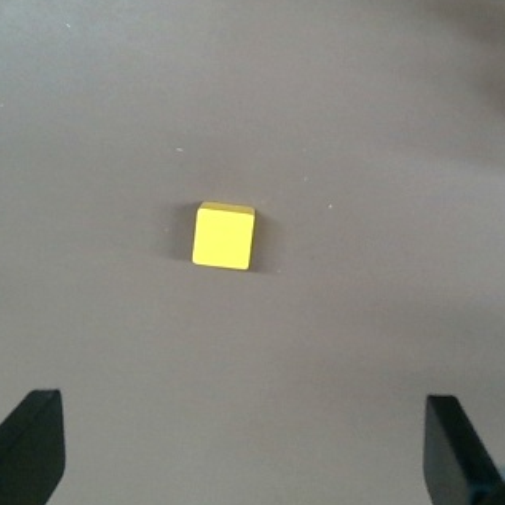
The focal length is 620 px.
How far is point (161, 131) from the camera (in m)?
0.573
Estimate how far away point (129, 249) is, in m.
0.584
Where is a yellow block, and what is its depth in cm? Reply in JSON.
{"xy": [225, 227], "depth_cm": 52.8}
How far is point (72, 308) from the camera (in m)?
0.587
